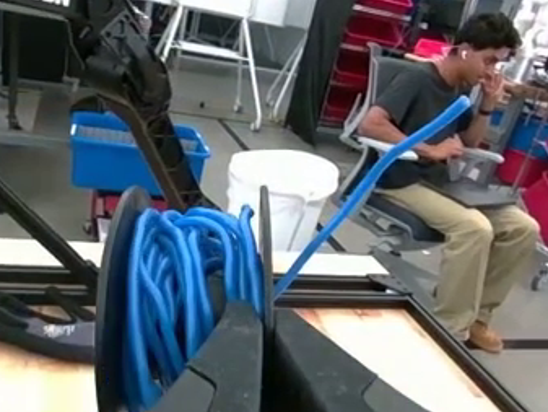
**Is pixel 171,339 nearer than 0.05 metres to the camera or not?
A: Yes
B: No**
B

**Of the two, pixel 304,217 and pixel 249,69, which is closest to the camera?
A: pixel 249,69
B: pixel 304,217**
B

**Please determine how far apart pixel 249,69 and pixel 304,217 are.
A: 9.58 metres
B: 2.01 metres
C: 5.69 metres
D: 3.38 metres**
D

